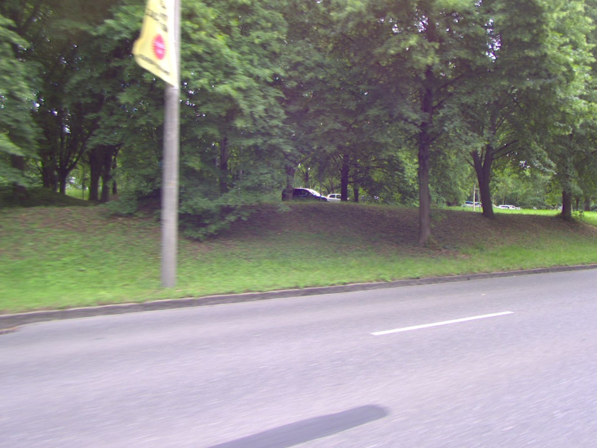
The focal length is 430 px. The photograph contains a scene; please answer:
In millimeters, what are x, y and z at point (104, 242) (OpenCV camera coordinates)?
(-5064, 466, 11131)

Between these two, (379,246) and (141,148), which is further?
(379,246)

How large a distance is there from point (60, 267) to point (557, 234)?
889 inches

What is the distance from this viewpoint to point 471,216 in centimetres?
2171

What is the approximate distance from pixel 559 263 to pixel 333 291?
30.4ft

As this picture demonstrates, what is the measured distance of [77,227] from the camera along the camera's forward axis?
38.6 feet

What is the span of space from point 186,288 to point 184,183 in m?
5.03

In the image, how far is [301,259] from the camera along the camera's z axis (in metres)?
11.6

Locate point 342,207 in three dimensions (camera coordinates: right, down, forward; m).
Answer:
(1.86, -0.66, 18.16)

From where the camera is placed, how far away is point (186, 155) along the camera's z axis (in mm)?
11797

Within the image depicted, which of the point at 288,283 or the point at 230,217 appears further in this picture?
the point at 230,217

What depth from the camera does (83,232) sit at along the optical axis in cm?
1157

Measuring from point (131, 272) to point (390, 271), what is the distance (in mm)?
6005

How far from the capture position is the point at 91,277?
882 centimetres

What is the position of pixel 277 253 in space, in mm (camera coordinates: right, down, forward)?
(-615, 814, 12435)

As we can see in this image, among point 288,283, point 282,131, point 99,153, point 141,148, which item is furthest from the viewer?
point 99,153

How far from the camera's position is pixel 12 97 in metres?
10.9

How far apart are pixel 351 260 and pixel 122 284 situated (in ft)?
19.6

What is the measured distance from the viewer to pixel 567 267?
46.6ft

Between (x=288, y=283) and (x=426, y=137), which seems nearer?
(x=288, y=283)

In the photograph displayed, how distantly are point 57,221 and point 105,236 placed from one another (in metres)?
1.48

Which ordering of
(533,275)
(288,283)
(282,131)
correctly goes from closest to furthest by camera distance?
1. (288,283)
2. (533,275)
3. (282,131)

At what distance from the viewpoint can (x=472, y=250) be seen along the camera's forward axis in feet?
50.9
